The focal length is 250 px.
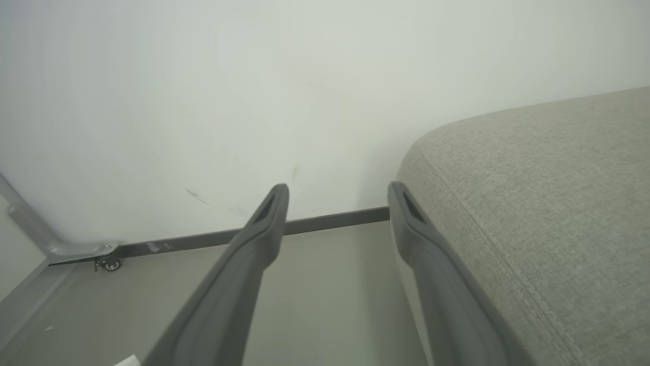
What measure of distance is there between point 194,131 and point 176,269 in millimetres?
397

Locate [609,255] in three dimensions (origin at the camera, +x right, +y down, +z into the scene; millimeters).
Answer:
(169, 34, 144)

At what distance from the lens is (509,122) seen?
0.956 ft

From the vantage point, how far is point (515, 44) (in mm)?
470

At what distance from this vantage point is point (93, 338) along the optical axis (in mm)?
557

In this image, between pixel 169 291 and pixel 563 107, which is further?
pixel 169 291

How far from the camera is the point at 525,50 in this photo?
476 mm

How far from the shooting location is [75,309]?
631mm

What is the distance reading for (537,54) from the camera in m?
0.480

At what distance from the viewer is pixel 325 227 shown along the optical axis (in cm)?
73.8

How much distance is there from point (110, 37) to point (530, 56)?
2.656 ft

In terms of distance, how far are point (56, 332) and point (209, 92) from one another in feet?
2.294

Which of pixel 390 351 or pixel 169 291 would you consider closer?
pixel 390 351

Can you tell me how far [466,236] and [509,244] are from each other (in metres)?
0.036

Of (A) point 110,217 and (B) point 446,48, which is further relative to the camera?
(A) point 110,217

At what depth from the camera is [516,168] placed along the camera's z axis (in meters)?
0.223

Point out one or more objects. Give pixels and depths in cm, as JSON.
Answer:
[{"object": "white wall", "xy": [254, 101], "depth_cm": 52.9}, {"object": "dark baseboard", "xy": [203, 239], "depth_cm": 74.5}, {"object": "small caster wheel", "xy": [111, 265], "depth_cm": 72.0}, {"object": "seat", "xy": [549, 213], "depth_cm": 18.0}]

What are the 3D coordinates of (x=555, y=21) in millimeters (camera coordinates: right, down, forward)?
(419, -327, 446)
